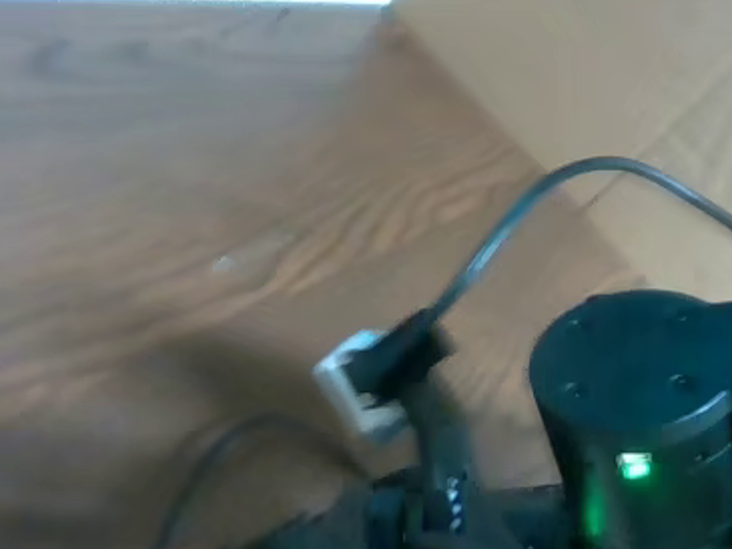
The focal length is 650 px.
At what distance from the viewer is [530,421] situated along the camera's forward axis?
55.5 centimetres

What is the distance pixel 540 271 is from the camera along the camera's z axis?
71.6 centimetres

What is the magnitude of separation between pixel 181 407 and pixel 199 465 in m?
0.039

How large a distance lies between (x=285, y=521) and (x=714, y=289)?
25.40 inches

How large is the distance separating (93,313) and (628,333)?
33.8cm

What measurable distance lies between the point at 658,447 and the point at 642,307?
1.97 inches

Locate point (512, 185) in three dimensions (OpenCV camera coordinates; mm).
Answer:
(185, -112, 810)

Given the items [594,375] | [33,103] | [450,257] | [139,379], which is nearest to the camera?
[594,375]

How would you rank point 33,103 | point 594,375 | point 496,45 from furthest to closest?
point 496,45 > point 33,103 > point 594,375

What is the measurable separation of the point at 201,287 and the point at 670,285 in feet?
2.048

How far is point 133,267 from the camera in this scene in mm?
453

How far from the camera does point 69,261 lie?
0.432 m

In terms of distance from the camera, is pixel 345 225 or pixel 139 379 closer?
pixel 139 379

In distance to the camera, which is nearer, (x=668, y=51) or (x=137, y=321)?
(x=137, y=321)

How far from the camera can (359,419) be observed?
0.832 feet

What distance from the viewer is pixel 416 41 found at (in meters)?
0.939

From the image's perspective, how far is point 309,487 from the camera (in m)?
0.414

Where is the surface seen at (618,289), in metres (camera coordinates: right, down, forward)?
(0.313, 0.019, 0.787)

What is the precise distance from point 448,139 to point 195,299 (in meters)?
0.445

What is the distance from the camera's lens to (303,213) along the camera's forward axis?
0.577 metres

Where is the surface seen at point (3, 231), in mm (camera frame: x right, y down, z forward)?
(-226, -27, 422)

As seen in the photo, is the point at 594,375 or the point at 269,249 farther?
the point at 269,249

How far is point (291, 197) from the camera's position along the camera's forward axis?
22.94 inches
